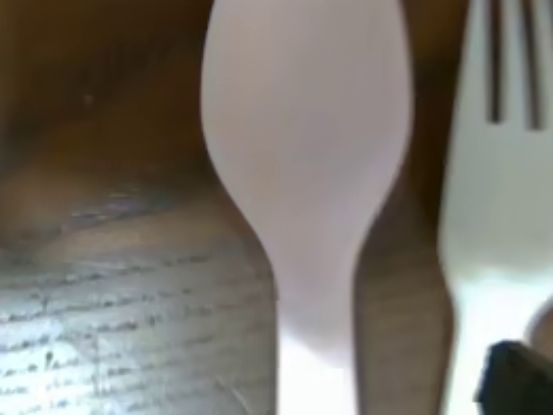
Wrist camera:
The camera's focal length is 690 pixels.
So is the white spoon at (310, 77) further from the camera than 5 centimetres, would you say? yep
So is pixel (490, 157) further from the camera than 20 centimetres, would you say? nope
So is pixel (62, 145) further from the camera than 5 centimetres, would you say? yep
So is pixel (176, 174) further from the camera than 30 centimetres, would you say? nope
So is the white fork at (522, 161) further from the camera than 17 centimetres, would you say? nope
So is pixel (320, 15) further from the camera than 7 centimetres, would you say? yep
